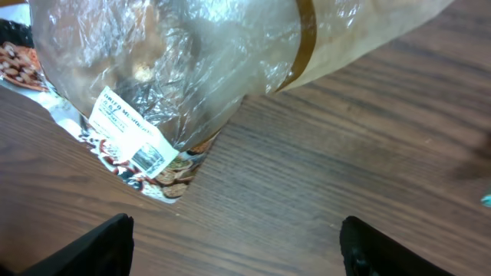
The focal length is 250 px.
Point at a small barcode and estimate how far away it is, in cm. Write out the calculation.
Location: (149, 159)
Opposite edges: (139, 149), (158, 169)
Size in pixels = √((158 − 139)² + (169 − 149)²) = 28 px
Physical size ≈ 1.5 cm
Distance from the camera = focal length × physical size / size in pixels = 250 × 1.5 / 28 = 13.4 cm
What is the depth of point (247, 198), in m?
0.166
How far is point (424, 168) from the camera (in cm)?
12.7
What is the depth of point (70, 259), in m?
0.062
